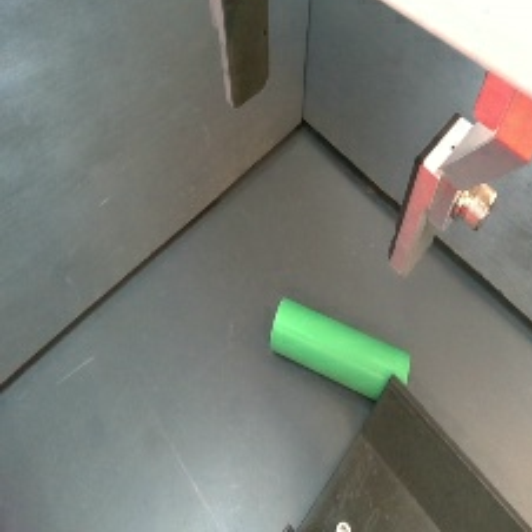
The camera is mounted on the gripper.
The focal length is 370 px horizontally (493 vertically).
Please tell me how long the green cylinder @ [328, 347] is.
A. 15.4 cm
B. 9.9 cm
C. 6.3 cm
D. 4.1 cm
B.

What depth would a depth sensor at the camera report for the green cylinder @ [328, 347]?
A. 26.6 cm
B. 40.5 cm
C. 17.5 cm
A.

